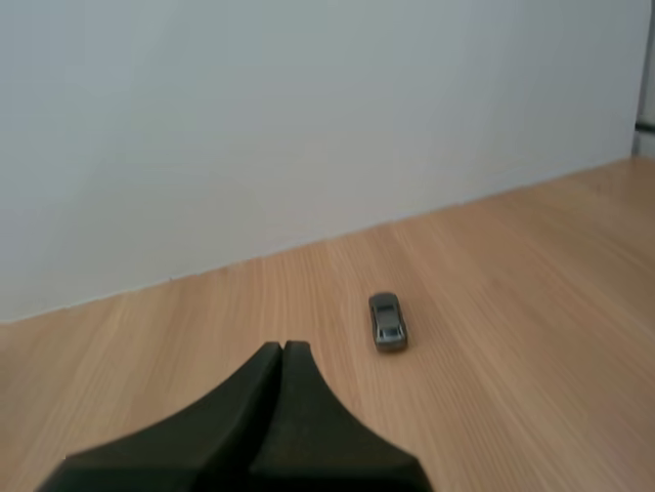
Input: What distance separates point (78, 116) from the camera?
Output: around 15.5 inches
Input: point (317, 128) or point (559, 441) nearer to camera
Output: point (559, 441)
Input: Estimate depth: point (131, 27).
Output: around 14.3 inches
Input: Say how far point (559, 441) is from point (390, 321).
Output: around 5.3 inches
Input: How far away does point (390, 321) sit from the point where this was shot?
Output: around 12.5 inches
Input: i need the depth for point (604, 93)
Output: around 18.1 inches
